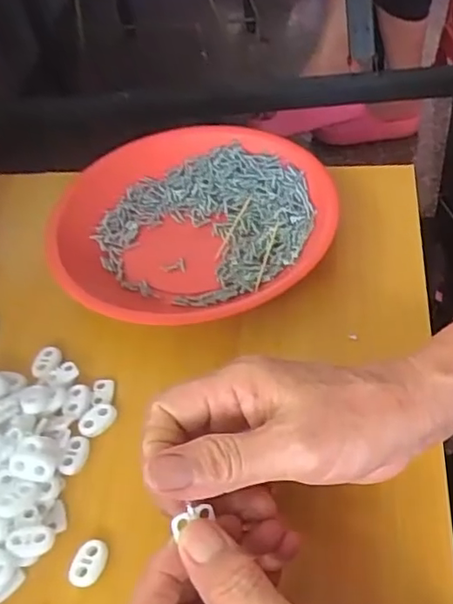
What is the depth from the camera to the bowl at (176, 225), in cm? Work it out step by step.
Edges: (50, 224), (338, 224)
Physical size parallel to the image plane ≈ 20.5 cm
Size in pixels = 338 − 50 = 288 px
Focal length ≈ 610 px
Distance from the camera = focal length × physical size ÷ size in pixels = 610 × 20.5 ÷ 288 = 43.4 cm
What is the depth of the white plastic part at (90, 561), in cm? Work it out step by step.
Edges: (100, 540), (77, 587)
Physical size parallel to the image plane ≈ 2.6 cm
Size in pixels = √((100 − 77)² + (587 − 540)²) = 52 px
Distance from the camera = focal length × physical size ÷ size in pixels = 610 × 2.6 ÷ 52 = 30.5 cm
